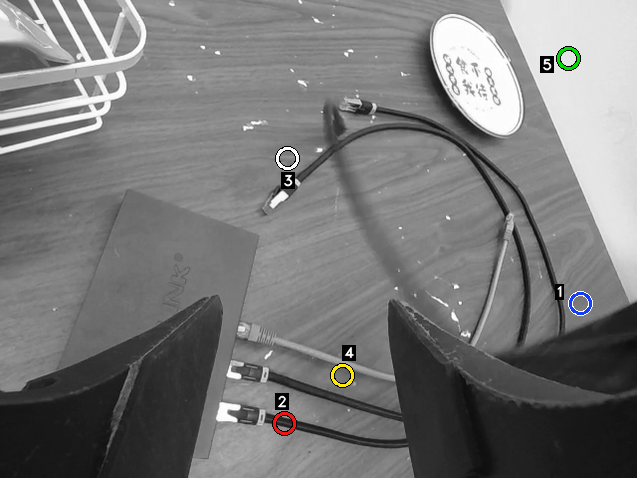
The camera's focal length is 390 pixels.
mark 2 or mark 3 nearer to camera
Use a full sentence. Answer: Checking mark 2 against mark 3, the one with less depth is mark 2.
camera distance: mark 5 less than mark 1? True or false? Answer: false
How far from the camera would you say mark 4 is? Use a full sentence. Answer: The depth of mark 4 is 0.338 metres.
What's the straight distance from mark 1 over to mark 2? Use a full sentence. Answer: Measured in 3D, the distance from mark 1 to mark 2 is 0.502 metres.
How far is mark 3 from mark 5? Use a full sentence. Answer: The direct distance between mark 3 and mark 5 works out to 0.638 metres.
